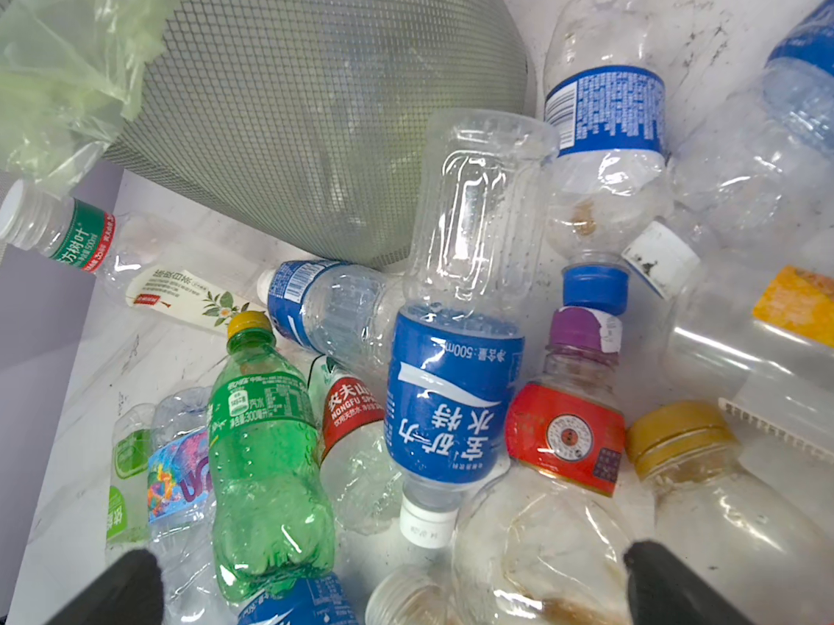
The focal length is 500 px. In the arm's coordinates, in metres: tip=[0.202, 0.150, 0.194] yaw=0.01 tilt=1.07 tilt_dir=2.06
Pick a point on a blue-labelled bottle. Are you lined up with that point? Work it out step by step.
Blue-labelled bottle: at (457, 345)
Spot straight below the gripper: (647, 542)
Gap right in the image ~ -0.048 m
Gap up in the image ~ 0.080 m
Image right, in the arm's axes = (cos(yaw), sin(yaw)) = (cos(0.01), sin(0.01)) = (1.000, 0.010)
Image up, in the arm's axes = (-sin(yaw), cos(yaw)) = (-0.010, 1.000)
Move = gap right * image right + gap up * image up = -0.048 * (1.000, 0.010) + 0.080 * (-0.010, 1.000) = (-0.049, 0.080) m
Goal = tip + move = (0.202, 0.150) + (-0.049, 0.080) = (0.153, 0.230) m
Distance to move = sqrt((-0.049)**2 + 0.080**2) = 0.094 m
Lined up (within 0.02 m)? 0.094 >= 0.02, so no
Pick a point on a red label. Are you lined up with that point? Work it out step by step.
Red label: at (565, 434)
Spot straight below the gripper: (647, 542)
Gap right in the image ~ -0.010 m
Gap up in the image ~ 0.040 m
Image right, in the arm's axes = (cos(yaw), sin(yaw)) = (cos(0.01), sin(0.01)) = (1.000, 0.010)
Image up, in the arm's axes = (-sin(yaw), cos(yaw)) = (-0.010, 1.000)
Move = gap right * image right + gap up * image up = -0.010 * (1.000, 0.010) + 0.040 * (-0.010, 1.000) = (-0.010, 0.040) m
Goal = tip + move = (0.202, 0.150) + (-0.010, 0.040) = (0.192, 0.190) m
Distance to move = sqrt((-0.010)**2 + 0.040**2) = 0.041 m
Lined up (within 0.02 m)? 0.041 >= 0.02, so no
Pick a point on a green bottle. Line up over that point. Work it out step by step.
Green bottle: at (275, 529)
Spot straight below the gripper: (647, 542)
Gap right in the image ~ -0.151 m
Gap up in the image ~ 0.008 m
Image right, in the arm's axes = (cos(yaw), sin(yaw)) = (cos(0.01), sin(0.01)) = (1.000, 0.010)
Image up, in the arm's axes = (-sin(yaw), cos(yaw)) = (-0.010, 1.000)
Move = gap right * image right + gap up * image up = -0.151 * (1.000, 0.010) + 0.008 * (-0.010, 1.000) = (-0.151, 0.006) m
Goal = tip + move = (0.202, 0.150) + (-0.151, 0.006) = (0.051, 0.156) m
Distance to move = sqrt((-0.151)**2 + 0.006**2) = 0.151 m
Lined up to begin with (within 0.02 m)? 0.151 >= 0.02, so no
